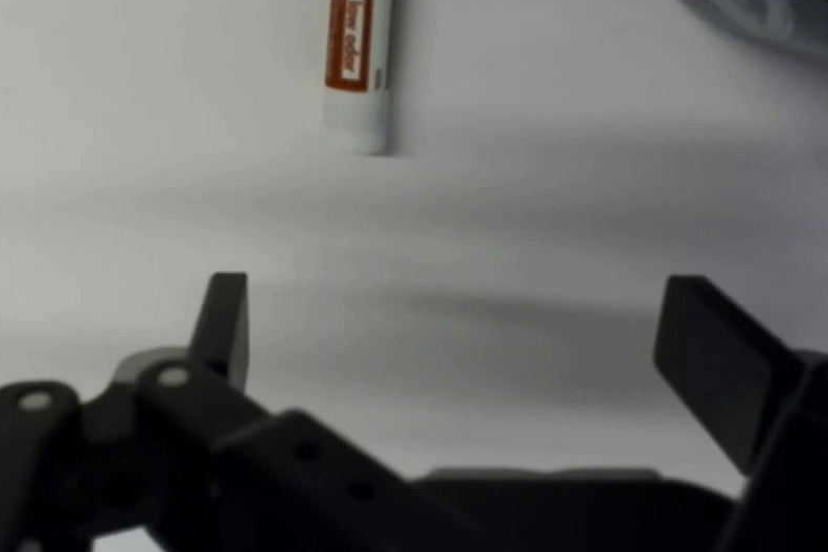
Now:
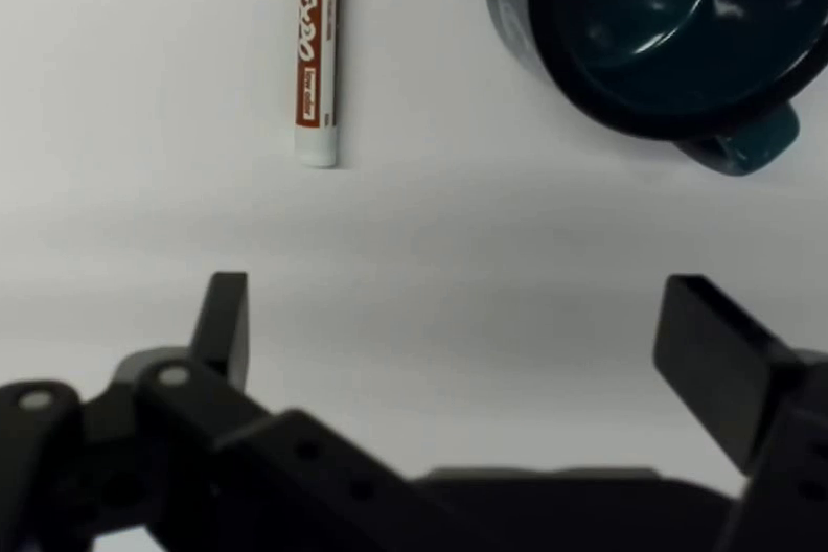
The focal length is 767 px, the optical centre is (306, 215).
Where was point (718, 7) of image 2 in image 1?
out of view
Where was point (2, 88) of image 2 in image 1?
out of view
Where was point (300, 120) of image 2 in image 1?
[335, 80]
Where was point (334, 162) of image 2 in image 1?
[383, 146]
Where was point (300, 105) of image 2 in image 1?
[336, 55]
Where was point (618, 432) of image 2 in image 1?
hidden
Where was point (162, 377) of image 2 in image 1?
on the gripper
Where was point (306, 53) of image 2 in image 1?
out of view
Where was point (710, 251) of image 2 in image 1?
out of view
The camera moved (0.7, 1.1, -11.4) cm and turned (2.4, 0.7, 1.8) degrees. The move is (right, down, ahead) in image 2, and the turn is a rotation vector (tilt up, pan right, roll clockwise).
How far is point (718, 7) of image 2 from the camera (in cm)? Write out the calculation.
Same point in image 1: out of view, so can't triangulate
Depth ≈ 29.1 cm
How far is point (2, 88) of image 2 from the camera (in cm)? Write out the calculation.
Same point in image 1: out of view, so can't triangulate
Depth ≈ 33.4 cm
